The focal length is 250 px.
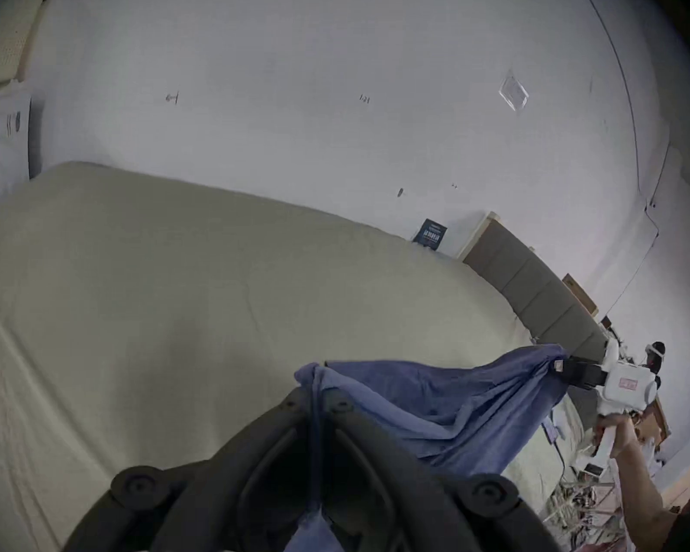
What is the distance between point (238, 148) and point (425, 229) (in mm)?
951

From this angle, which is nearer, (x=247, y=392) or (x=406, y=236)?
(x=247, y=392)

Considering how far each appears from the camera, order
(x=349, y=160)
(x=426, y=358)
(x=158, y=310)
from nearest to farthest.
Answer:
(x=158, y=310) → (x=426, y=358) → (x=349, y=160)

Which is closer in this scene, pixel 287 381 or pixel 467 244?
pixel 287 381

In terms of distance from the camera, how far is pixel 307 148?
809 mm

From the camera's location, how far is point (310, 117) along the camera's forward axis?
0.74m

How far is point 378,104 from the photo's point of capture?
0.77 meters

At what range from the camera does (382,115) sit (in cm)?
80.5

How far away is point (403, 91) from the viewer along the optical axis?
0.76m

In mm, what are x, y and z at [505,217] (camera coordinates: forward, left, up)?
(1354, -1043, 385)

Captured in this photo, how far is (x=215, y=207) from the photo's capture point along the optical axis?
2.003 ft

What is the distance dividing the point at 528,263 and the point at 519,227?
0.66m

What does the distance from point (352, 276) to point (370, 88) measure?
69.3 cm

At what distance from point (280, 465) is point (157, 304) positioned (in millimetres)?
360

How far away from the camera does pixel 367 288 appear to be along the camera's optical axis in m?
0.63

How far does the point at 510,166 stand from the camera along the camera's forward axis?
1113 millimetres

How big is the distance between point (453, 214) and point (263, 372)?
4.038 ft

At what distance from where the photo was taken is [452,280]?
38.67 inches

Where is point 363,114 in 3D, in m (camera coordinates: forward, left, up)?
(0.786, -0.081, 0.594)

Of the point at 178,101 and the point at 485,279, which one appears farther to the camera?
the point at 485,279

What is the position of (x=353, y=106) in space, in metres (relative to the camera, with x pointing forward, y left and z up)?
(0.757, -0.043, 0.612)

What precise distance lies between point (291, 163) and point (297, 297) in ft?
1.91

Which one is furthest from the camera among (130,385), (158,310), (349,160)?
(349,160)
